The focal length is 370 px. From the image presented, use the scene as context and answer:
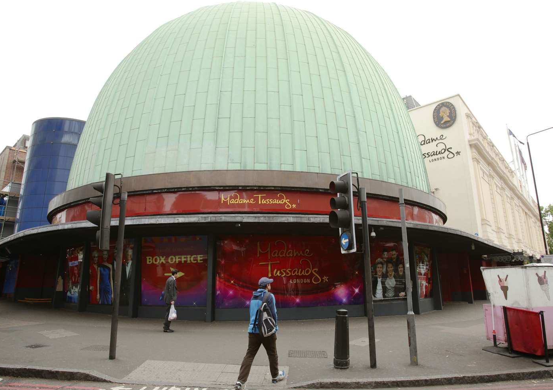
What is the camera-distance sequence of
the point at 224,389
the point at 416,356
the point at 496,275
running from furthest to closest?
the point at 496,275, the point at 416,356, the point at 224,389

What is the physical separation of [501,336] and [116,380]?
27.8 feet

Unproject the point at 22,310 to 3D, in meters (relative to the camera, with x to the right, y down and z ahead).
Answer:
(-11.91, 5.42, 16.93)

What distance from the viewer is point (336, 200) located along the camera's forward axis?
24.5ft

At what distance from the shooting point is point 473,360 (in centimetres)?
785

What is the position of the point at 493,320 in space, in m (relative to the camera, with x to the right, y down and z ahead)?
(5.28, 3.05, 9.05)

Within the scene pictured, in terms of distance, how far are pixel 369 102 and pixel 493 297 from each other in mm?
11807

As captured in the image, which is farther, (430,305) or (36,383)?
(430,305)

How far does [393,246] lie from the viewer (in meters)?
15.9

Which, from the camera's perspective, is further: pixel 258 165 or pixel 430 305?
pixel 430 305

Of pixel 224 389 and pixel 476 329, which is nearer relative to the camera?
pixel 224 389

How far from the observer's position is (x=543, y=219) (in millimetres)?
71983

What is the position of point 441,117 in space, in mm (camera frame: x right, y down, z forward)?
(17329, -8180, 38768)

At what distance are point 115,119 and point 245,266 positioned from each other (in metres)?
9.91

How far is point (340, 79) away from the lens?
18.1 m

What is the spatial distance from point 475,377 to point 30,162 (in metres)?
58.3

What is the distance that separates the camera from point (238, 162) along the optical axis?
14969mm

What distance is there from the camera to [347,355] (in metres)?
7.16

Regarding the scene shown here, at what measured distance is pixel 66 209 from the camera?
17973mm

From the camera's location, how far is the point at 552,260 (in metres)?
18.8

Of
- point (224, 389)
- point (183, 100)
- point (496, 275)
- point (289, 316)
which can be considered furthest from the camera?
point (183, 100)

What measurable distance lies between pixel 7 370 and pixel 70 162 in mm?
50781

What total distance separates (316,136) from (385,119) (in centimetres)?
484
